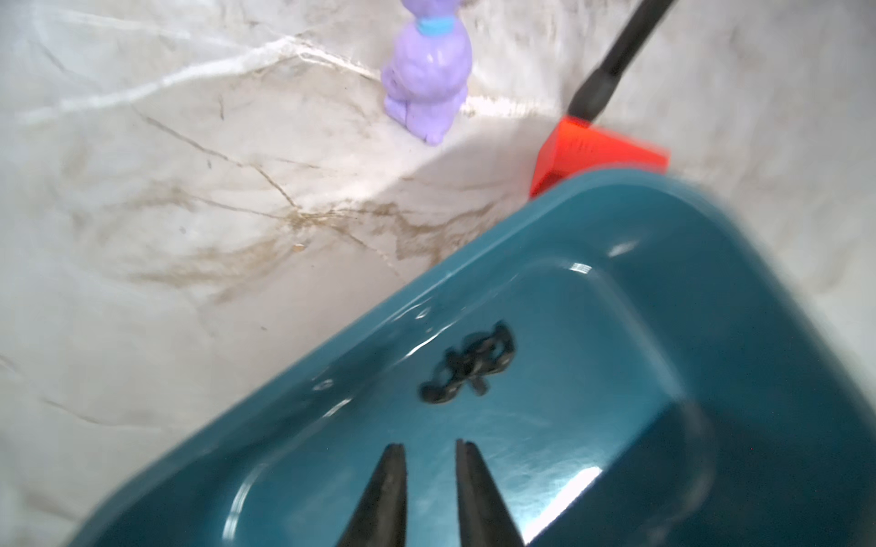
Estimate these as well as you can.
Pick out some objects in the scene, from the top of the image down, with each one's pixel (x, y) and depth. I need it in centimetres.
- purple animal figurine: [424, 82], 12.6 cm
- black plastic part: [591, 98], 15.0 cm
- red brush with black handle: [575, 146], 13.9 cm
- black plastic part: [493, 353], 14.8 cm
- teal plastic bin: [661, 385], 15.2 cm

